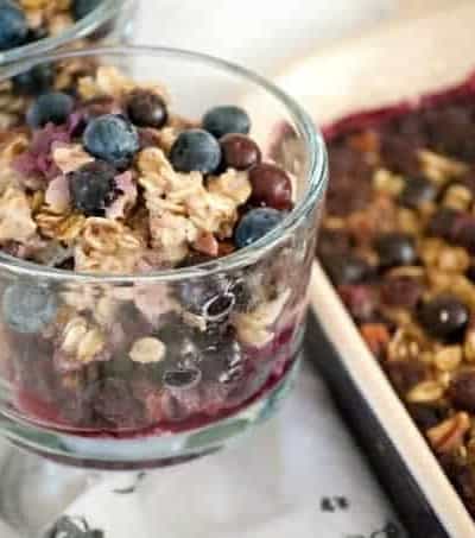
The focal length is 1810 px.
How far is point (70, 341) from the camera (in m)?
0.401
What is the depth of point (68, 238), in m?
0.406
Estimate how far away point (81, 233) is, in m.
0.405
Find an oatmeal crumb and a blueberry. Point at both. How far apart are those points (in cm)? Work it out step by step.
Oatmeal crumb: pixel (147, 350), depth: about 40.3 cm
Blueberry: pixel (208, 297), depth: about 40.1 cm
Difference across the image: about 1.8 cm
Depth difference = 40.3 - 40.1 = 0.2 cm
Straight-line distance = sqrt(difference across the image^2 + depth difference^2) = sqrt(1.8^2 + 0.2^2) = 1.8 cm
